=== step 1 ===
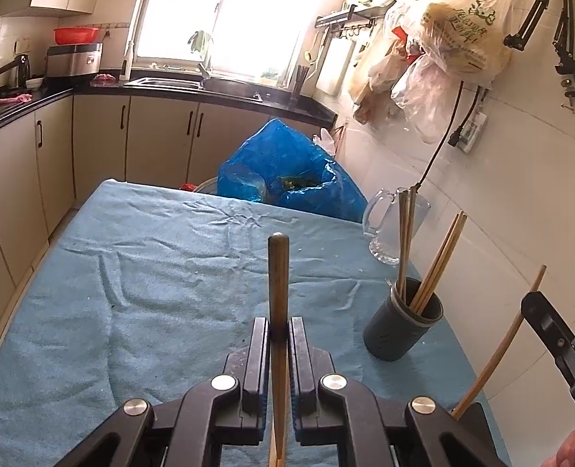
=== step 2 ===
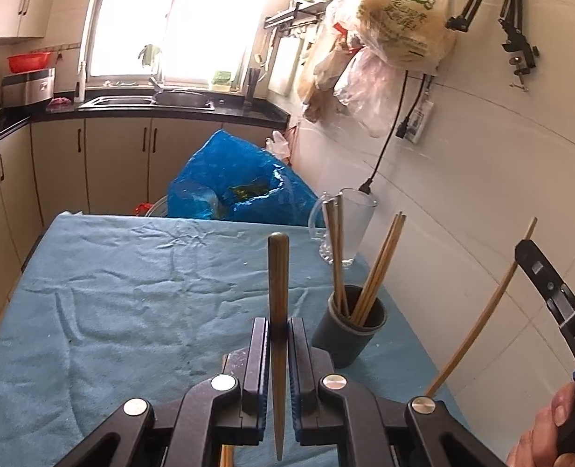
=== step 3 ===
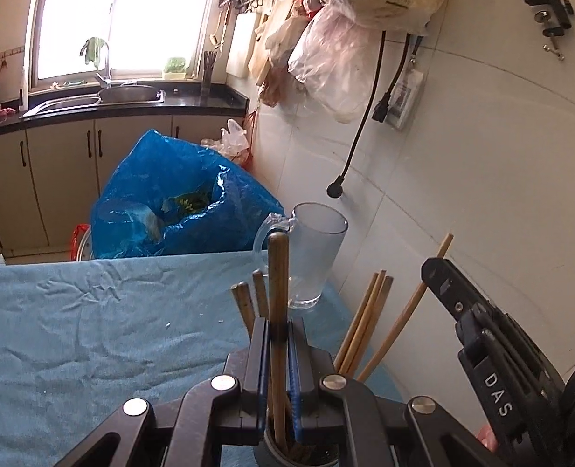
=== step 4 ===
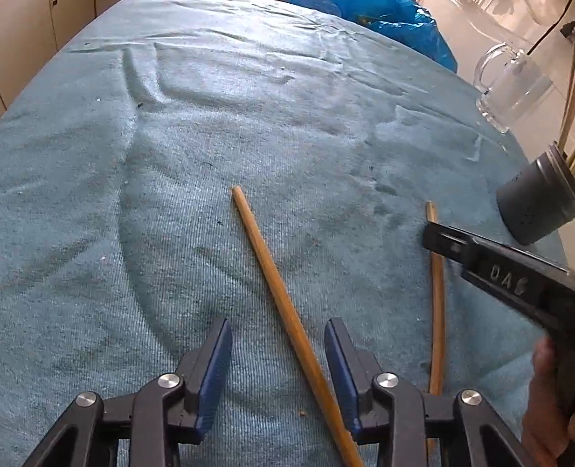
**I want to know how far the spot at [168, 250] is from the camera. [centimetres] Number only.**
13.2

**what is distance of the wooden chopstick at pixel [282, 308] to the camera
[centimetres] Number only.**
13.3

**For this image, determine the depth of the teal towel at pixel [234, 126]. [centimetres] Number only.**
18.2

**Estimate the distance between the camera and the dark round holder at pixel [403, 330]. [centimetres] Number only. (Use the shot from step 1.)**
33.4

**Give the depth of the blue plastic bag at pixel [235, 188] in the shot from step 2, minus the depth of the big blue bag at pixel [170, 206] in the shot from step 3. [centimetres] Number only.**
19.8

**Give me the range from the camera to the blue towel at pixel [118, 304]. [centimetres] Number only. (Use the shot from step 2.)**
36.6

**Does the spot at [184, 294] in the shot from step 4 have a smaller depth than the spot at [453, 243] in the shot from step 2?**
yes

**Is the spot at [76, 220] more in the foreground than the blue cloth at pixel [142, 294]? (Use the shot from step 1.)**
no

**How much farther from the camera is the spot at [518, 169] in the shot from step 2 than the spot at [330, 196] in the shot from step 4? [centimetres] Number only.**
21.2

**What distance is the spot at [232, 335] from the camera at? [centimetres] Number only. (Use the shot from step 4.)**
12.4

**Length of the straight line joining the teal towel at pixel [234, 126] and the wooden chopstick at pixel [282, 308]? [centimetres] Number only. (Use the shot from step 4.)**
12.3

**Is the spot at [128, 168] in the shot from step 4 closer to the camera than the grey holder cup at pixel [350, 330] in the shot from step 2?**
yes

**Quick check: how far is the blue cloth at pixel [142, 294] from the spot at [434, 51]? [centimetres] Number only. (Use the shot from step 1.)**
77.5

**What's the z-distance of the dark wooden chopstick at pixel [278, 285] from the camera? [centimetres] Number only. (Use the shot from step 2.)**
10.8

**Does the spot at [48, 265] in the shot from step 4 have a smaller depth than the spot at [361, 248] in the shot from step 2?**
yes

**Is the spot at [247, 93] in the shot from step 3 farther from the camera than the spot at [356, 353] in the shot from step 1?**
yes

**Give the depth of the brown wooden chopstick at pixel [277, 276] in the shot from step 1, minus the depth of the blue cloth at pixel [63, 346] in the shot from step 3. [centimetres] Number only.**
-16.4

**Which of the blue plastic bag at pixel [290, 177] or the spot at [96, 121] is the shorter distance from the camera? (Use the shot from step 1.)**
blue plastic bag at pixel [290, 177]

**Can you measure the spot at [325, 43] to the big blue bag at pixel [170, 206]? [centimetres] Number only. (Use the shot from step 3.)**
53.5

